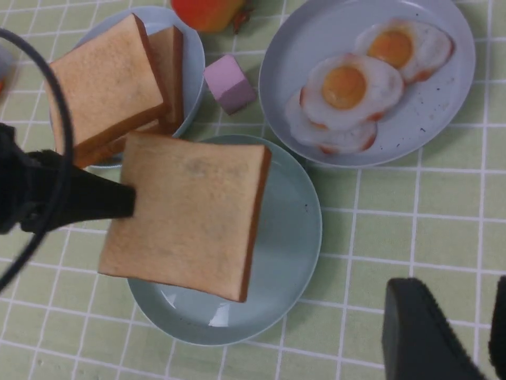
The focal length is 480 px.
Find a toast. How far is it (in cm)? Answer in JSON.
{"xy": [182, 244], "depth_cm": 35.8}
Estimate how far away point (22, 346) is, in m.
0.47
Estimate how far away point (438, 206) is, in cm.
38.0
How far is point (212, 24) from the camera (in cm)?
46.4
